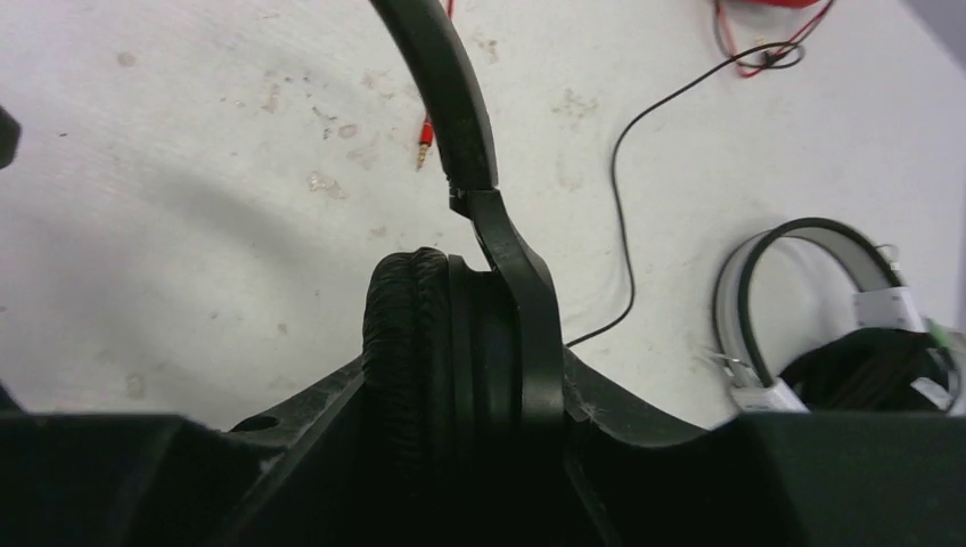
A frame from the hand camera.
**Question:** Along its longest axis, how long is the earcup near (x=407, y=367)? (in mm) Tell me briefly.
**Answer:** It's about 51 mm long.

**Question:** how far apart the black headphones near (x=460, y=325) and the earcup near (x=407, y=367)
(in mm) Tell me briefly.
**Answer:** Straight line: 12 mm.

